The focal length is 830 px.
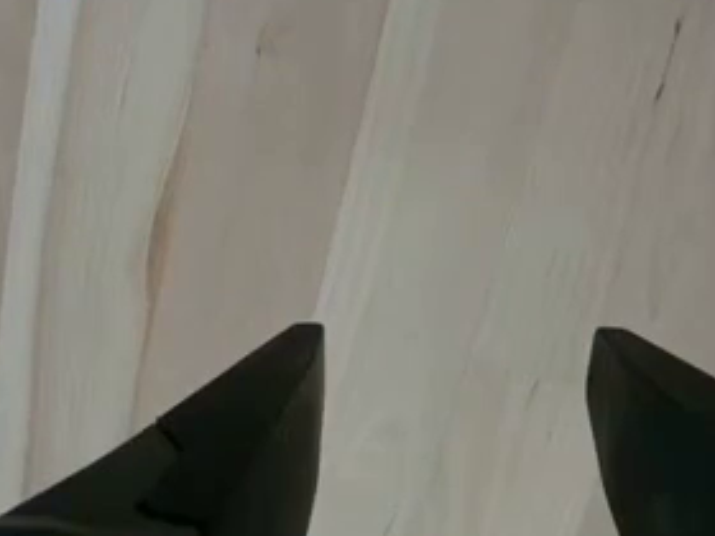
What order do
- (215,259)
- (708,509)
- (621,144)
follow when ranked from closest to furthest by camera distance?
(708,509) < (621,144) < (215,259)

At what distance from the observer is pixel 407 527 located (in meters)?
0.259

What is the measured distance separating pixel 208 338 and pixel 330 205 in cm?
5.5

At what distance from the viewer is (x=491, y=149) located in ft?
0.724

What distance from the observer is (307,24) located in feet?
0.709

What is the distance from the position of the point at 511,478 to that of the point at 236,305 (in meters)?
0.097

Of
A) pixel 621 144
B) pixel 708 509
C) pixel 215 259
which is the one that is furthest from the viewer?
pixel 215 259

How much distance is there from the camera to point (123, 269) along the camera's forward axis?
0.798 feet

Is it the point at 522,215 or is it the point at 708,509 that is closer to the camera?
the point at 708,509

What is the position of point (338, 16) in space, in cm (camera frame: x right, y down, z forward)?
(-0.5, -6.6, 21.5)

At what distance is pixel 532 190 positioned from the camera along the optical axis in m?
0.223

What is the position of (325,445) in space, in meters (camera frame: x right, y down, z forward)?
(-0.009, 0.053, 0.254)

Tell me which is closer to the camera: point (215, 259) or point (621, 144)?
point (621, 144)

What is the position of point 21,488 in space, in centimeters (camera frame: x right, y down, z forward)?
(-10.7, 7.0, 27.0)

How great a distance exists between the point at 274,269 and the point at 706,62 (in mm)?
129

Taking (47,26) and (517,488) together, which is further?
(517,488)

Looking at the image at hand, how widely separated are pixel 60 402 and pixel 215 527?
0.695 feet

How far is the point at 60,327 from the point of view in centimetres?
25.2

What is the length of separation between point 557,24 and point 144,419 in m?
0.167

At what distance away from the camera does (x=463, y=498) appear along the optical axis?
0.254m

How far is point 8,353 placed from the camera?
256mm

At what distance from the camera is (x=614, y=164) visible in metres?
0.218

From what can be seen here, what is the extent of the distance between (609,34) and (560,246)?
0.190 feet
